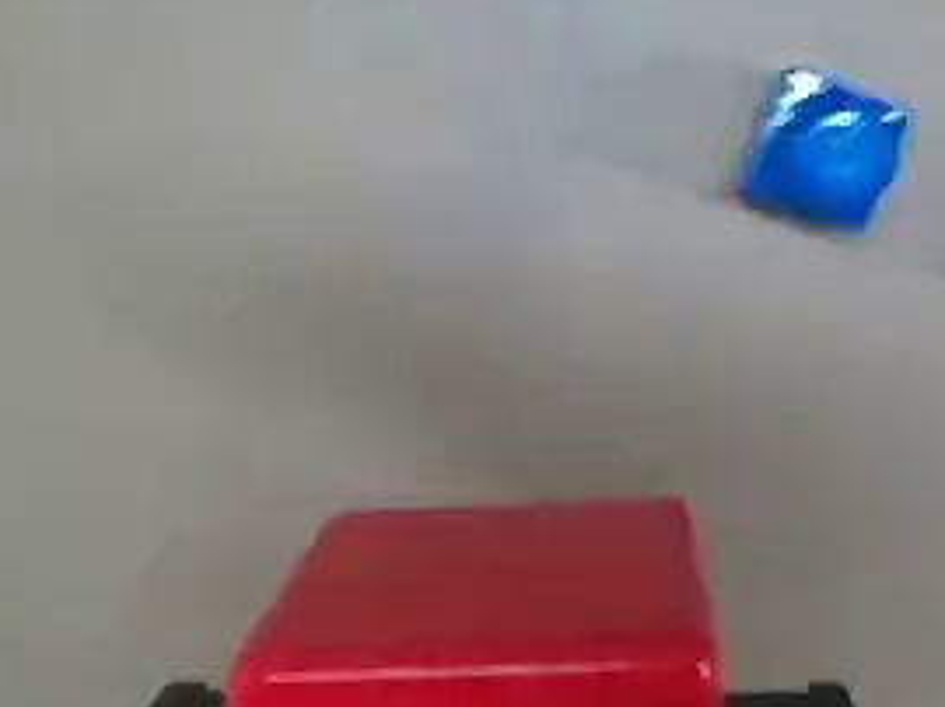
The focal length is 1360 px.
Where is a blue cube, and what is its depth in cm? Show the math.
Pixel: (820, 169)
Edge pixels: (757, 131), (894, 176)
Apparent span = sqrt((894 - 757)**2 + (176 - 131)**2) = 144 px
Real span ~ 3.2 cm
Distance = focal length * real span / apparent span = 1360 * 3.2 / 144 = 30.2 cm
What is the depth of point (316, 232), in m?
0.350
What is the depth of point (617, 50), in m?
0.344
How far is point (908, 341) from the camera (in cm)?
35.3
